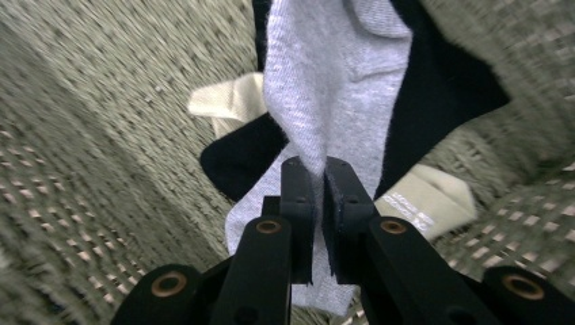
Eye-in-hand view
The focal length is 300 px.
Operator: I need to know if the point at (x=351, y=222) is closer than 4cm to the camera. Write 1 for yes and 0 for no.
Robot: 0
Operator: The point at (x=446, y=109) — depth?
Robot: Roughly 15.7cm.
Operator: From where this photo was taken, how far away is the point at (x=88, y=44)?
Robot: Roughly 18.6cm.
Operator: Can you tell me whether the point at (x=54, y=188) or the point at (x=330, y=215) is closer to the camera?
Robot: The point at (x=330, y=215).
Operator: The point at (x=544, y=88) and the point at (x=299, y=125): which is further from the camera?
Robot: The point at (x=544, y=88).
